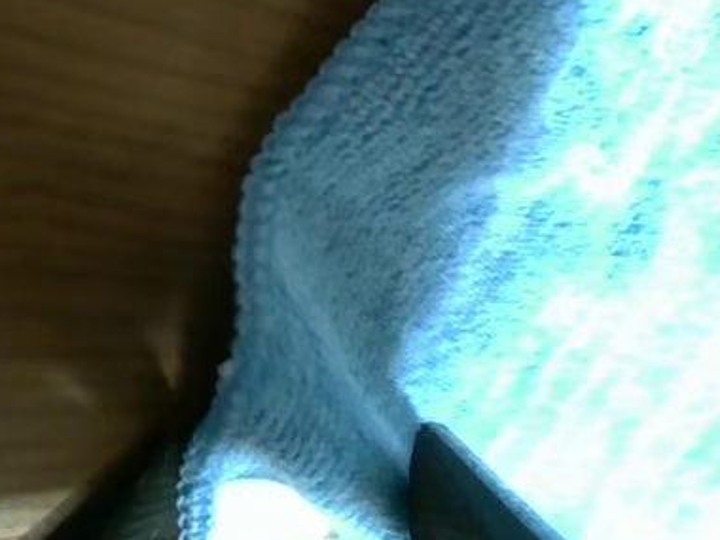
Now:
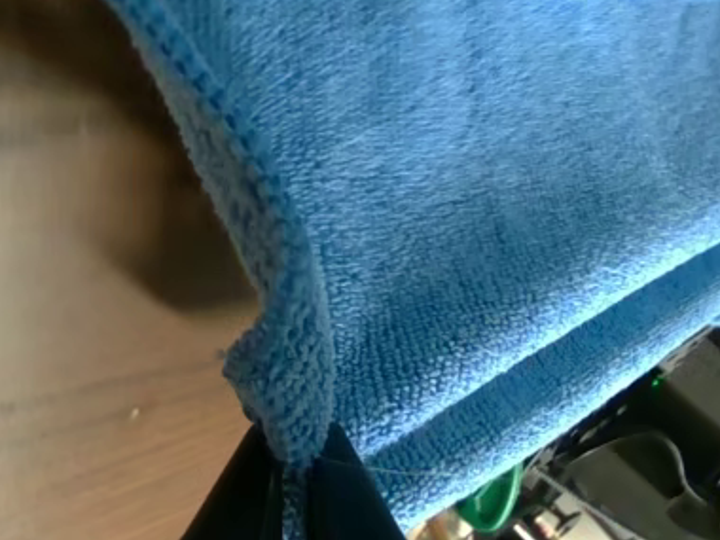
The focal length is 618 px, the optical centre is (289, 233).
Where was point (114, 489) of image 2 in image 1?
out of view
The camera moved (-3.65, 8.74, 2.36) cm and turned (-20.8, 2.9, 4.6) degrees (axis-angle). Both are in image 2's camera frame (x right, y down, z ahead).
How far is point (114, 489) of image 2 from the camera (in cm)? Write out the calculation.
Match in image 1: out of view, so can't triangulate
Estimated depth ≈ 18.4 cm
